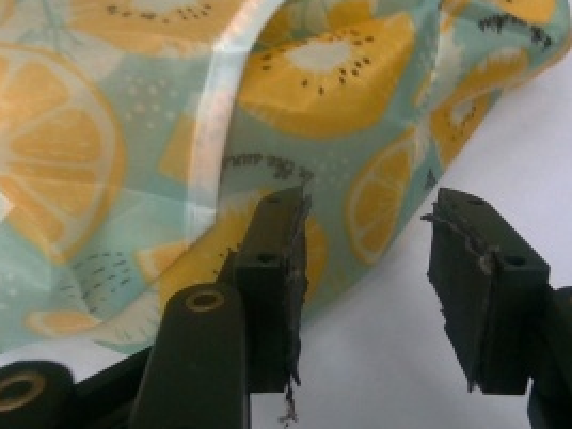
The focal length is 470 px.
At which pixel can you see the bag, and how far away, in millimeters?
(137,112), 105 millimeters

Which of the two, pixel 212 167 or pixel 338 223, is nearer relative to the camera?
pixel 212 167

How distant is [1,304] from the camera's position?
10.7 centimetres

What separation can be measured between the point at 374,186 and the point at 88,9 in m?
0.086

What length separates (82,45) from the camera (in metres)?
0.102

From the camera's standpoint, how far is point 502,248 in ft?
0.246

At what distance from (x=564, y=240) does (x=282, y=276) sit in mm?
141

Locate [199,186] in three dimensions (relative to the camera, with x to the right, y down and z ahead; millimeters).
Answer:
(-20, -7, 113)

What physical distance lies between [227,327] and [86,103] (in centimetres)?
6.3

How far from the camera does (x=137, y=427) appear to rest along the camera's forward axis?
0.166ft

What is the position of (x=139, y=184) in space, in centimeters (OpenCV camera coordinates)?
(-3.4, -0.7, 11.1)

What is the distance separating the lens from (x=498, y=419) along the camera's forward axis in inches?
5.53

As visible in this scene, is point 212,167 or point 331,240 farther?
point 331,240

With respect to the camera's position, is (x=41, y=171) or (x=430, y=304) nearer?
(x=41, y=171)

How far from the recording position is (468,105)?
0.500 ft

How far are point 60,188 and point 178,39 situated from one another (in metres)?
0.042

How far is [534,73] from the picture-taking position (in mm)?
153

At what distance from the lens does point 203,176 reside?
112mm
